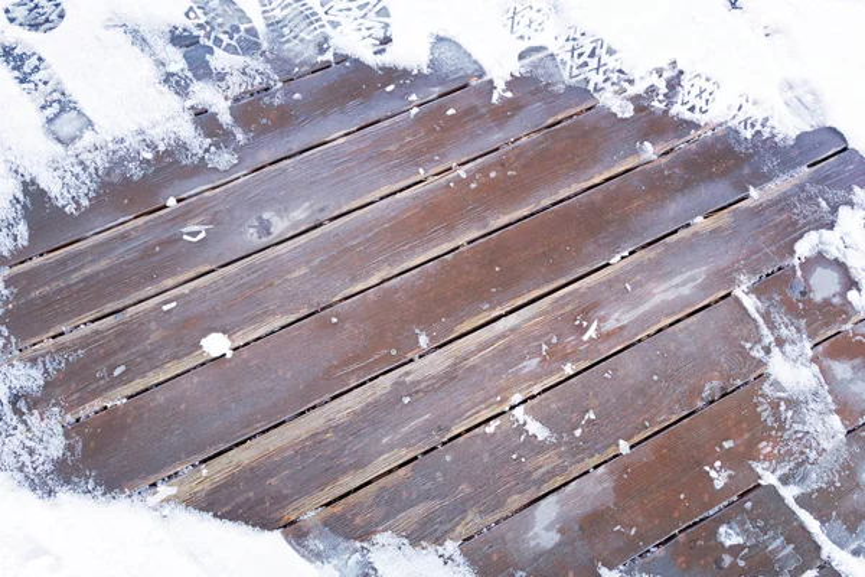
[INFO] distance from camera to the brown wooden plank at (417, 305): 166 centimeters
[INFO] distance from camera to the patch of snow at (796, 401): 167 centimeters
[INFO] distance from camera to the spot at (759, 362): 169 centimeters
